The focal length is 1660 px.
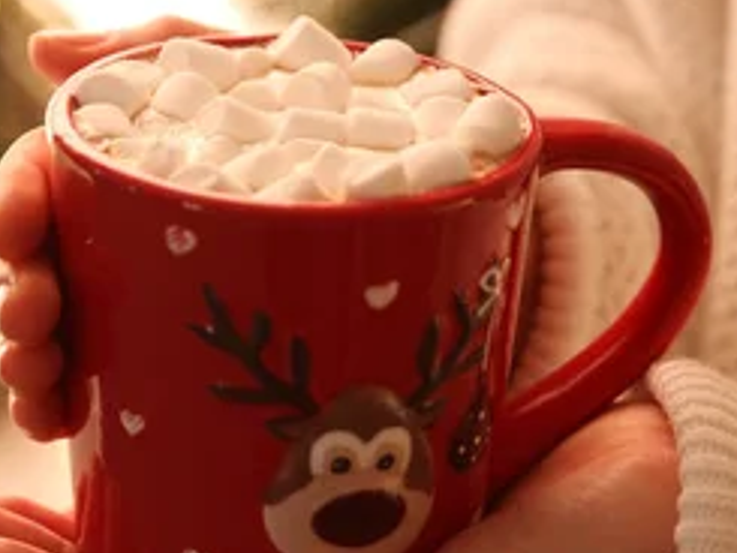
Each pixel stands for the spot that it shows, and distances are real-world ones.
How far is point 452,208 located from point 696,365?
0.55 feet

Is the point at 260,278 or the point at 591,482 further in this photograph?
the point at 591,482

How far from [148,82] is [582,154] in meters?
0.12

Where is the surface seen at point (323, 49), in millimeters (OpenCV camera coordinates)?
(-13, -65, 479)

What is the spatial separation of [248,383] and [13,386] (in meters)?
0.09

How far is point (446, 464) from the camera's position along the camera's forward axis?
47cm

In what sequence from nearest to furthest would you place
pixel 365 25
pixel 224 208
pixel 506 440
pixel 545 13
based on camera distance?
pixel 224 208
pixel 506 440
pixel 545 13
pixel 365 25

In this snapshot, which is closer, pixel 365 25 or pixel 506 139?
pixel 506 139

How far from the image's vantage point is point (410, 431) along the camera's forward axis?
17.4 inches

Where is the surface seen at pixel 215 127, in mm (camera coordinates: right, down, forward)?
(-40, -38, 431)

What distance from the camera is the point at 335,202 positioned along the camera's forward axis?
41 centimetres

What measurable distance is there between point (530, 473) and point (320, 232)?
16cm

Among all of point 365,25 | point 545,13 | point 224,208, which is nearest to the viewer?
point 224,208

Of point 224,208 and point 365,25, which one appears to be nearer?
point 224,208

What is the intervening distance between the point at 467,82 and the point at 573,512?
14 centimetres

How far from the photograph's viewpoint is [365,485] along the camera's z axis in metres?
0.44

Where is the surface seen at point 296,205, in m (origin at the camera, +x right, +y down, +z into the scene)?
(-0.02, -0.02, 0.40)

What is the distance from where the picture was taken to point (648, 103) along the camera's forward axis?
2.36 ft

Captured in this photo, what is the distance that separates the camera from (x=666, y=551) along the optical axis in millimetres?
512

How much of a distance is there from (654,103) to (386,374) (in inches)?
13.0

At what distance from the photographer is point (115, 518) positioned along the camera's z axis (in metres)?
0.48

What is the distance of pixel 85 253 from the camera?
44cm

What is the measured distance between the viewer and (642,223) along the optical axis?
2.22 ft
